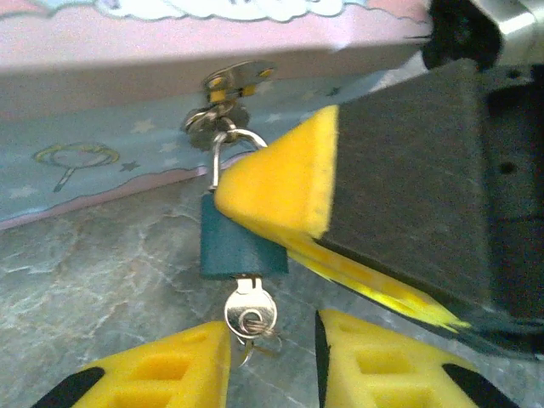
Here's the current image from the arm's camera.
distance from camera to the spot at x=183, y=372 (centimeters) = 7.0
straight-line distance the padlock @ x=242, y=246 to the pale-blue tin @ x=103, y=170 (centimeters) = 5.1
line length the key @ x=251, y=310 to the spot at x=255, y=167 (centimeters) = 3.9
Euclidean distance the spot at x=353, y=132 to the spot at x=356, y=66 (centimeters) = 4.8
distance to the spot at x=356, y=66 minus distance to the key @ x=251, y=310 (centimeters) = 2.3
